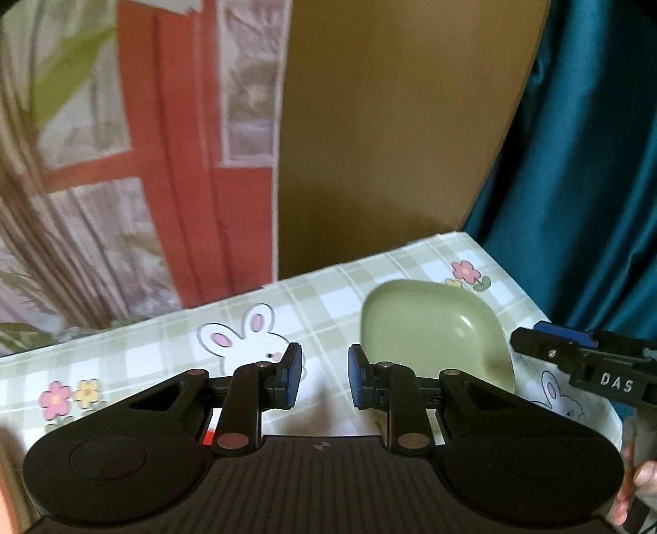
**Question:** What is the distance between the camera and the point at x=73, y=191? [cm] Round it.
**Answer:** 15 centimeters

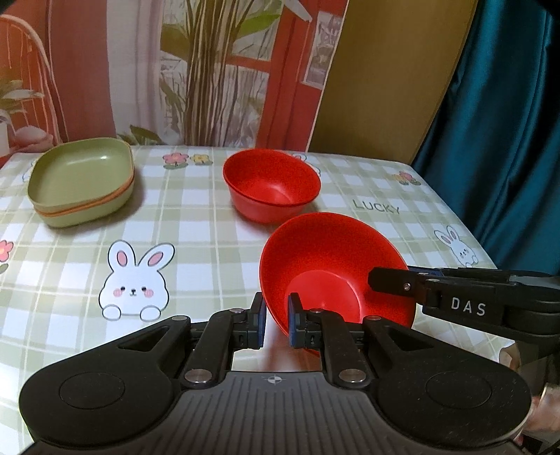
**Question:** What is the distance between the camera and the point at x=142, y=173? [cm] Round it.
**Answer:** 33 centimeters

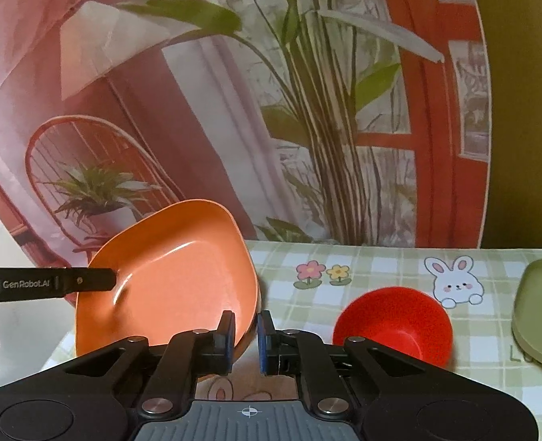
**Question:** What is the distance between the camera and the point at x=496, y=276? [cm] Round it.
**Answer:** 31 centimeters

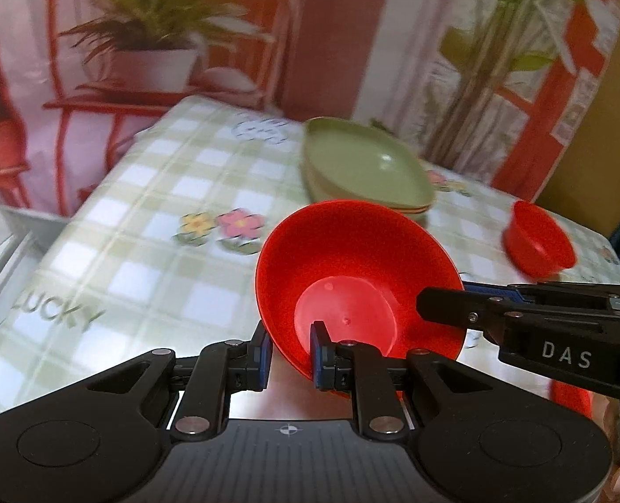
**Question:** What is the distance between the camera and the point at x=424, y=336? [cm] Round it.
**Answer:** 17 centimeters

